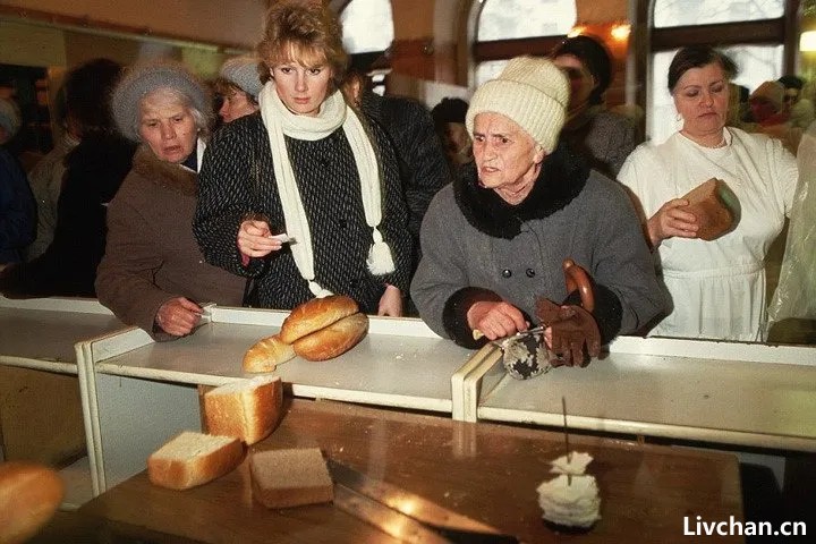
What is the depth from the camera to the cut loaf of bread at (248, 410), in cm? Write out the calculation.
Edges: (202, 409), (284, 409)
True size parallel to the image plane ≈ 18.2 cm
Size in pixels = 284 − 202 = 82 px
Focal length ≈ 680 px
Distance = focal length × true size ÷ size in pixels = 680 × 18.2 ÷ 82 = 150.9 cm
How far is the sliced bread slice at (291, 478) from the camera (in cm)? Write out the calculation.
Edges: (250, 477), (332, 477)
True size parallel to the image plane ≈ 14.8 cm
Size in pixels = 332 − 250 = 82 px
Distance = focal length × true size ÷ size in pixels = 680 × 14.8 ÷ 82 = 122.7 cm
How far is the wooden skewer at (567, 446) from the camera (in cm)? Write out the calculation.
Edges: (563, 396), (570, 484)
True size parallel to the image plane ≈ 15.4 cm
Size in pixels = √((570 − 563)² + (484 − 396)²) = 88 px
Distance = focal length × true size ÷ size in pixels = 680 × 15.4 ÷ 88 = 119.0 cm
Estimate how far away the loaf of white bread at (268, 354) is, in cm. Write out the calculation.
Edges: (245, 372), (288, 344)
True size parallel to the image plane ≈ 14.7 cm
Size in pixels = √((288 − 245)² + (372 − 344)²) = 51 px
Distance = focal length × true size ÷ size in pixels = 680 × 14.7 ÷ 51 = 196.0 cm
